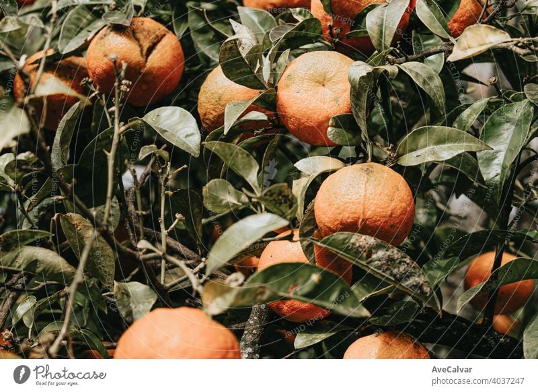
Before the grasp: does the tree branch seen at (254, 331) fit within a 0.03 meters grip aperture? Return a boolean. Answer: True
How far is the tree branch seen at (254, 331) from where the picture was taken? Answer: 0.637 meters.
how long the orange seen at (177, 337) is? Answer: 0.075 meters.
